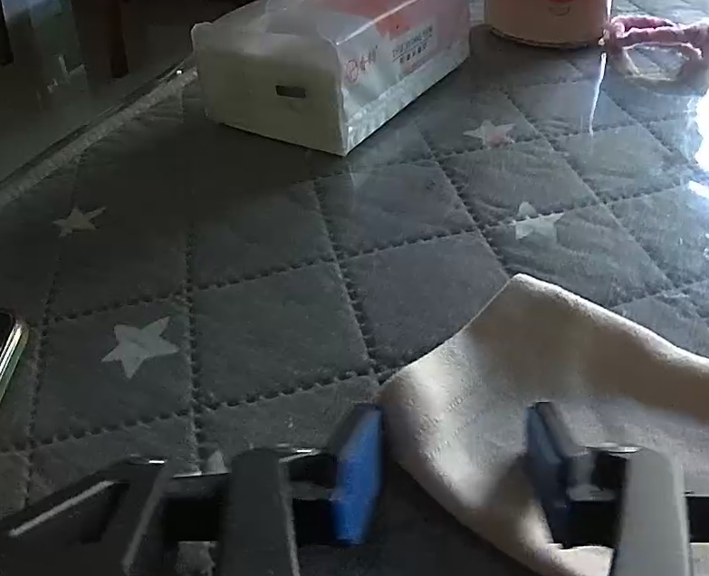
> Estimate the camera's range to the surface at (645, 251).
roughly 23.1 centimeters
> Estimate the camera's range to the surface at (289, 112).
roughly 29.1 centimeters
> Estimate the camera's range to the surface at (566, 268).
roughly 22.8 centimeters
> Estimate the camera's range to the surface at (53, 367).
roughly 21.0 centimeters
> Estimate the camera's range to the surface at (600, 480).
roughly 9.8 centimeters
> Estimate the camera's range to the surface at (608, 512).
roughly 9.2 centimeters
